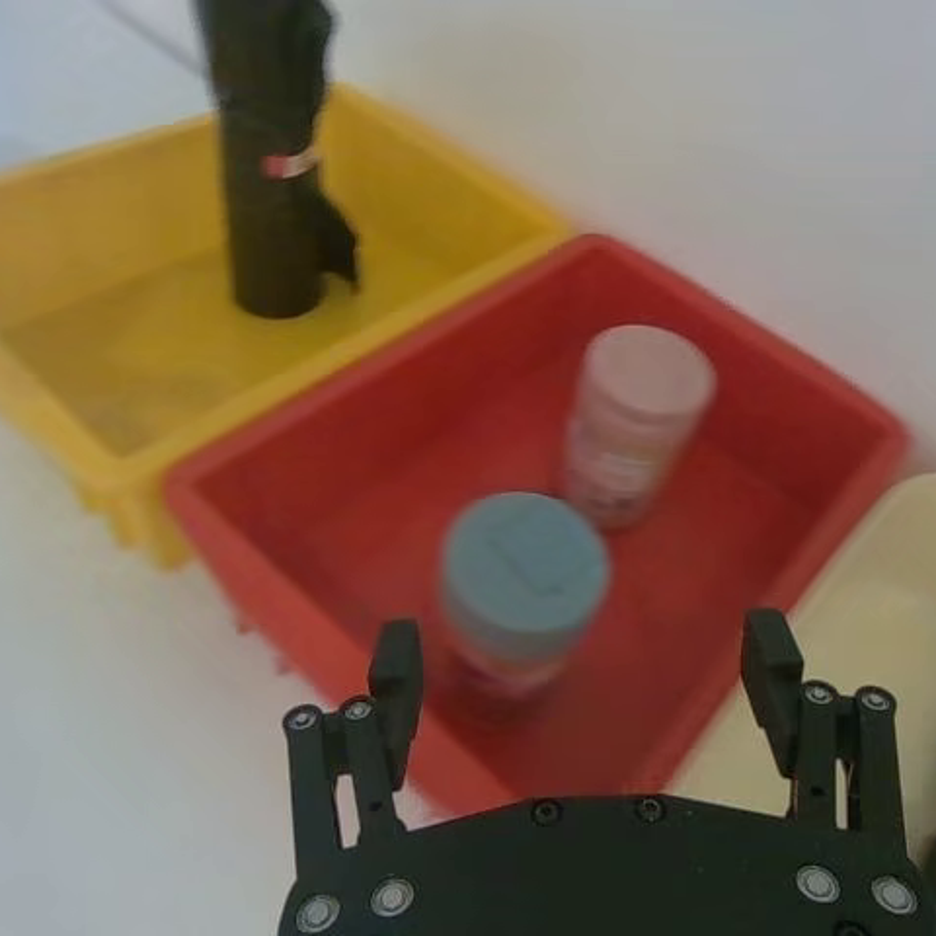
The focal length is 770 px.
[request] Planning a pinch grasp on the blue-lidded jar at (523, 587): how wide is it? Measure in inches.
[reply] 2.0 inches.
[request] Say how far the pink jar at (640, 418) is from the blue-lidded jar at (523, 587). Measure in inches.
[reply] 3.6 inches.
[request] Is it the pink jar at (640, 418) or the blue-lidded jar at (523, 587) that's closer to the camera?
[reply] The blue-lidded jar.
